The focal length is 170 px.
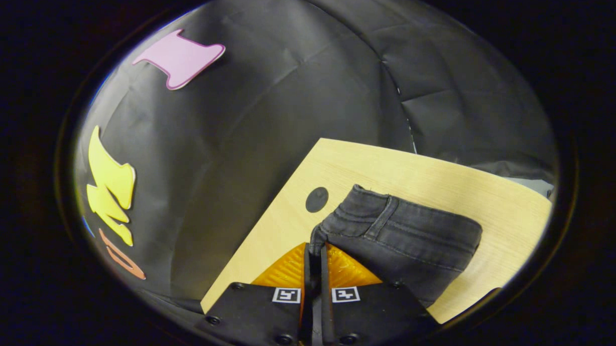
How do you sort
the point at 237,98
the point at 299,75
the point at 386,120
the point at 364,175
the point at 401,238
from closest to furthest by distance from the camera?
the point at 401,238 → the point at 364,175 → the point at 237,98 → the point at 299,75 → the point at 386,120

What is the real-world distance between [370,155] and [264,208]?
324mm

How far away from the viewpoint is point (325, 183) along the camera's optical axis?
0.318 m

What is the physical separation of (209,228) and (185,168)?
0.191 m

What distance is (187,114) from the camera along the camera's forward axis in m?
0.260

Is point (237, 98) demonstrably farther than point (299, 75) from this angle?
No

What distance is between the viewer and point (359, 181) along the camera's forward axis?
0.254 m

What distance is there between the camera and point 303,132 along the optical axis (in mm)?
432

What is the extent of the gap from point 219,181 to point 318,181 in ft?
0.765

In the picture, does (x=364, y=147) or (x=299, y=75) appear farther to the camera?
(x=299, y=75)

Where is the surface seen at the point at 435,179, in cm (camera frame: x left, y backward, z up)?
(-15.7, -15.4, -0.8)

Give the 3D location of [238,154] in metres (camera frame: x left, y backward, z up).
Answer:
(0.165, -0.358, 0.051)

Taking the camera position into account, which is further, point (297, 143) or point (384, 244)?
point (297, 143)

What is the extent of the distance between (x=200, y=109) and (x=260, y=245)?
0.389m

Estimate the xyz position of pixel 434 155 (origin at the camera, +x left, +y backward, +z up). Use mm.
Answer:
(-620, -616, 106)

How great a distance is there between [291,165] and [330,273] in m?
0.380

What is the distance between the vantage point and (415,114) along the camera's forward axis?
1.758ft

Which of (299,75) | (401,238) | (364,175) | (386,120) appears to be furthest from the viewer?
(386,120)

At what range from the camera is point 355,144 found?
0.320 m

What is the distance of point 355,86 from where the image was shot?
0.410 m

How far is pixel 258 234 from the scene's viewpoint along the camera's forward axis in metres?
0.380

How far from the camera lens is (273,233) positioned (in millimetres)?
340

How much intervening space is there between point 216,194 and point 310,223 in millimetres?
243
